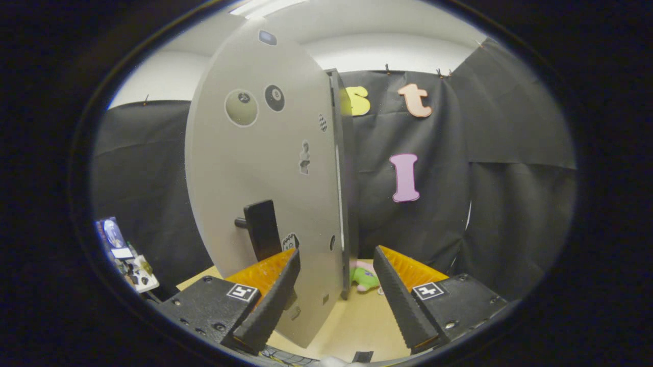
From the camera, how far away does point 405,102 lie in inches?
33.24

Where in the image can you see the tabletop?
(357,321)

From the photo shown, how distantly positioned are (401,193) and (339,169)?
657 millimetres

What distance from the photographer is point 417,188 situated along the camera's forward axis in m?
0.91

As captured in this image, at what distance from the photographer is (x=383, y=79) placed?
2.797 ft

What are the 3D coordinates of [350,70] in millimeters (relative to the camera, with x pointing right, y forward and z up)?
(135, 889, 946)

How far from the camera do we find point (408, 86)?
32.01 inches

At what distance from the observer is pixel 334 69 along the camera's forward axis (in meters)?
0.38

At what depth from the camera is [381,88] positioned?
2.858 ft

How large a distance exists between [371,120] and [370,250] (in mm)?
984

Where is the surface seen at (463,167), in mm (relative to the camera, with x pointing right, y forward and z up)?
(845, 790, 128)

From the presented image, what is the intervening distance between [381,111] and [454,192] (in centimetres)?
75.4

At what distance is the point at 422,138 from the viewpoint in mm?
848

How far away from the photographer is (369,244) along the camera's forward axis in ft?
3.37

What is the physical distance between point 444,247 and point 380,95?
1.28m
